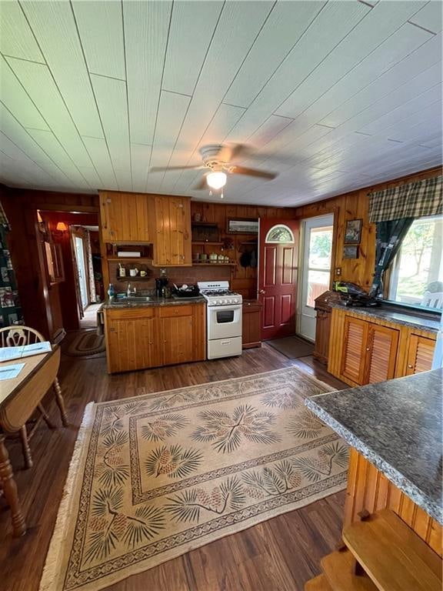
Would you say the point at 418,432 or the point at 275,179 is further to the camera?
the point at 275,179

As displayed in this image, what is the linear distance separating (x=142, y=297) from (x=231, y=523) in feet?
9.74

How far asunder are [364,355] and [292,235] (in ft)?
8.16

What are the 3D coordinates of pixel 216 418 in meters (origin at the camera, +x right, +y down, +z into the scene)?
(-0.05, 1.20, 2.44)

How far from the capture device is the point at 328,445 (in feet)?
6.92

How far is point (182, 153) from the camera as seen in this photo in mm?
2098

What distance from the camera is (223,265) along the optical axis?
173 inches

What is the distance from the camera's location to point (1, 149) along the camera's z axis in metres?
2.04

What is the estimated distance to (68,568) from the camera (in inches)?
50.3

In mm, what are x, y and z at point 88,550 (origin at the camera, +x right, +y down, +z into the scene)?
(-730, 1395, 1357)

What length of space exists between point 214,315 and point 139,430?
1805 mm

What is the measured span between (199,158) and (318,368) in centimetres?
300

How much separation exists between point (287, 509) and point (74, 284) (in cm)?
541

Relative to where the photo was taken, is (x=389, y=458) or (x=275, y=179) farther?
(x=275, y=179)

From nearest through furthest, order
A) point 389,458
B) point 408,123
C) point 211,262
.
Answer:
point 389,458
point 408,123
point 211,262

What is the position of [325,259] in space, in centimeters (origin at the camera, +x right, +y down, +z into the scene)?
(174, -60, 414)

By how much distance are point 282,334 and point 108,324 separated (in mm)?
3100

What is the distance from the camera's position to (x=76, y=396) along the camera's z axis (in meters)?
2.81

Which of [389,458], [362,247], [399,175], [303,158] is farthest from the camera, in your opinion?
[362,247]

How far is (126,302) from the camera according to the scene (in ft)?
11.2

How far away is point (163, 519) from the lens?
1.52 m

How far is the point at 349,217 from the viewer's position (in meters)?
3.49
